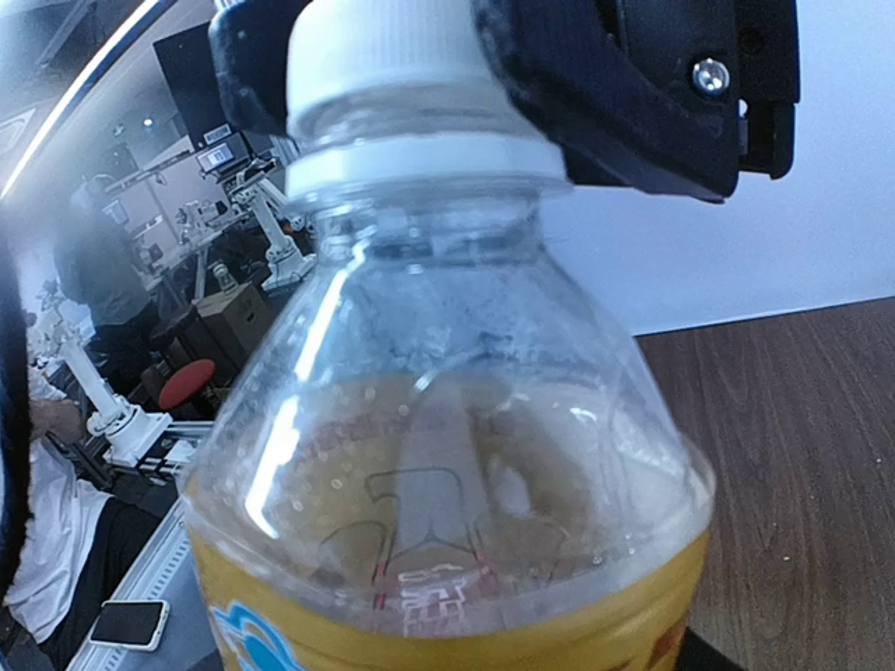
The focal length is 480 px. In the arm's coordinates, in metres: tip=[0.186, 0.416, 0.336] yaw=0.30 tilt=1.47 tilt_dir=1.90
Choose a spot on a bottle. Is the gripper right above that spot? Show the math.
Bottle: at (445, 478)
Spot straight below the gripper: (461, 586)
Gap right in the image: about 0.013 m (measured parallel to the ground, though from here the point appears left of the landing spot)
Gap up in the image: about -0.012 m (measured parallel to the ground, though from here the point appears above the landing spot)
Image right, in the arm's axes = (cos(yaw), sin(yaw)) = (cos(0.30), sin(0.30)) = (0.955, 0.296)
Image up, in the arm's axes = (-sin(yaw), cos(yaw)) = (-0.296, 0.955)
Move = gap right * image right + gap up * image up = 0.013 * (0.955, 0.296) + (-0.012) * (-0.296, 0.955) = (0.016, -0.008) m
Goal = tip + move = (0.186, 0.416) + (0.016, -0.008) = (0.202, 0.408) m
Length of the move = sqrt(0.016^2 + (-0.008)^2) = 0.018 m
Lined up (within 0.02 m)? 0.018 < 0.02, so yes
